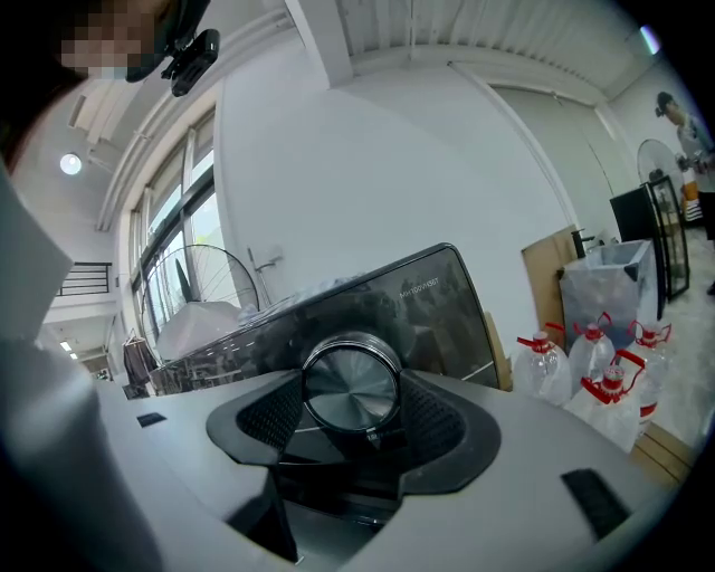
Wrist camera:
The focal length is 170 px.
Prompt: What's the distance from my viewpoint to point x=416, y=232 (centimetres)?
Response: 83 cm

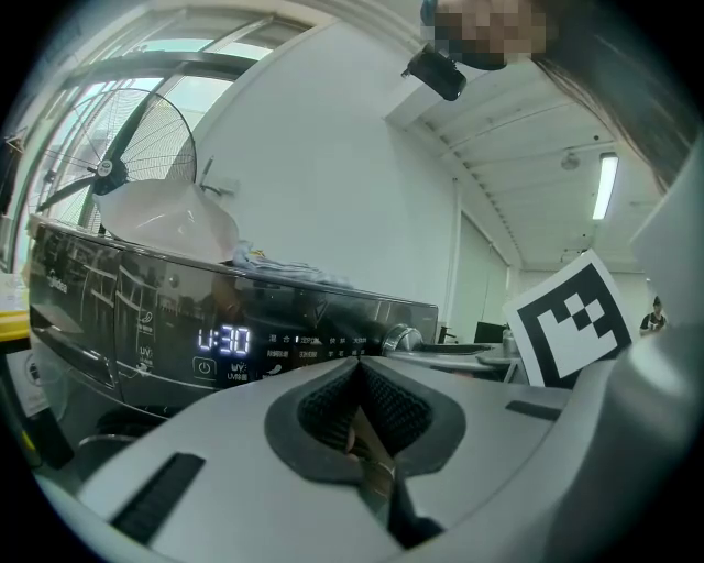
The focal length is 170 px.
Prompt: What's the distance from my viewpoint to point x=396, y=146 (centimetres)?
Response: 119 cm

